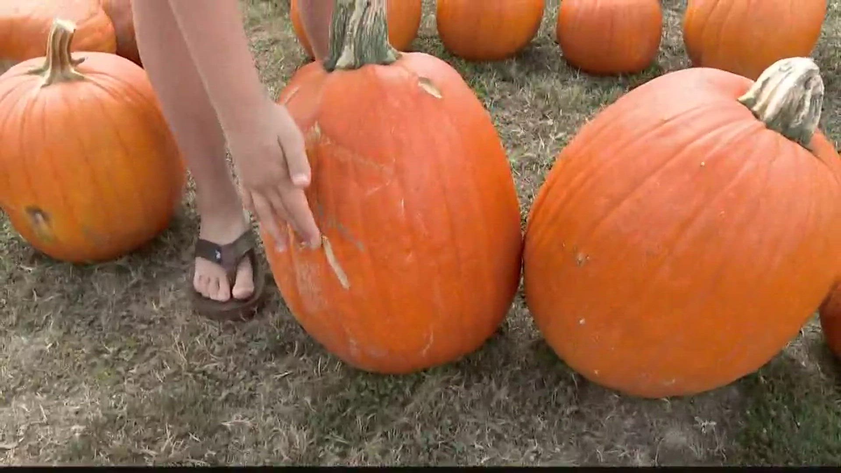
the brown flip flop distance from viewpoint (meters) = 1.36
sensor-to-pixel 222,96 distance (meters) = 0.95
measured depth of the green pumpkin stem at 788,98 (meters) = 1.00
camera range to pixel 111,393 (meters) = 1.22
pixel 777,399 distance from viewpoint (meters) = 1.18
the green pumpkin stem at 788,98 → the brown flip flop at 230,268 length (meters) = 0.75
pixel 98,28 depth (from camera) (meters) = 1.67
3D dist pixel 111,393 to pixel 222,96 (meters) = 0.47
